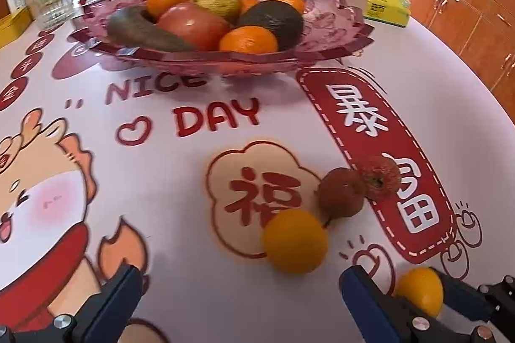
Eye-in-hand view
Operator: If someone meant to list the dark fruit @ x=379, y=172 and the yellow fruit @ x=293, y=239 from left to right but mistakenly went right to left, which would they name first, the yellow fruit @ x=293, y=239 or the dark fruit @ x=379, y=172?
Robot: the dark fruit
Operator: To line the dark fruit @ x=379, y=172 up horizontally with the yellow fruit @ x=293, y=239 in the image, which way should it slide, right or left?
Robot: left
